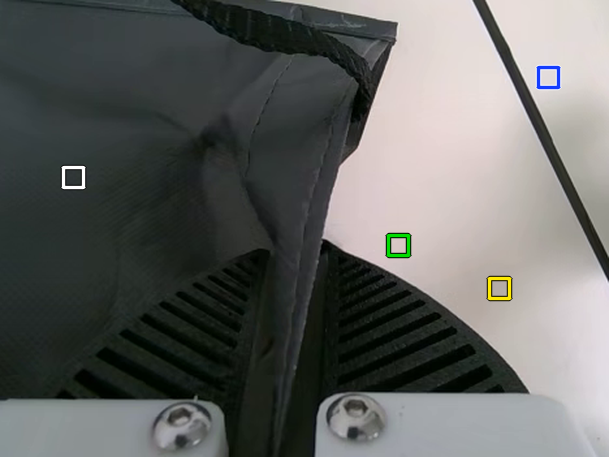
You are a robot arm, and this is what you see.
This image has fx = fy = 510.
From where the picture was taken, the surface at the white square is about 271 mm away.
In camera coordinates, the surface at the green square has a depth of 396 mm.
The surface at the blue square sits 520 mm from the camera.
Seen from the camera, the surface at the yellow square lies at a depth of 426 mm.
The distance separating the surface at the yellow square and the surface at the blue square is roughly 249 mm.
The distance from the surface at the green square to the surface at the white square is 235 mm.
